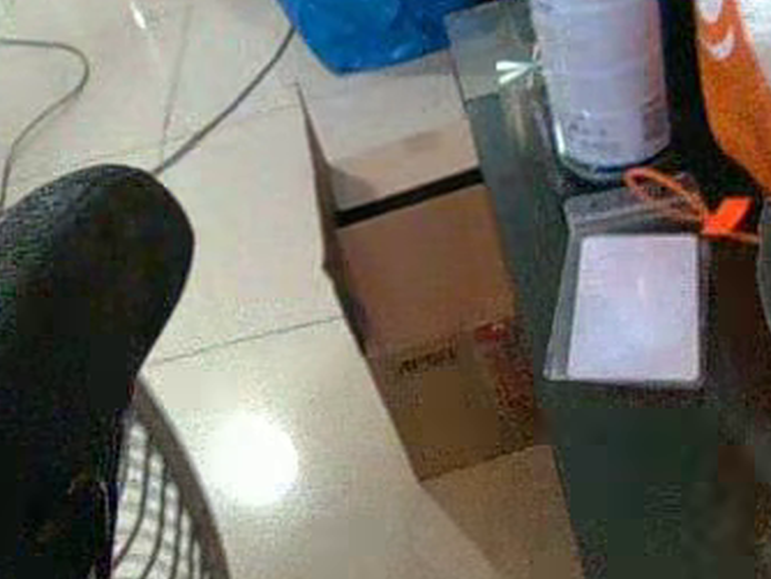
> What's the distance from my viewpoint to the white card?
I'd estimate 39.6 cm.
> Would a 10 cm slot accommodate the white card widthwise? Return a boolean.
True
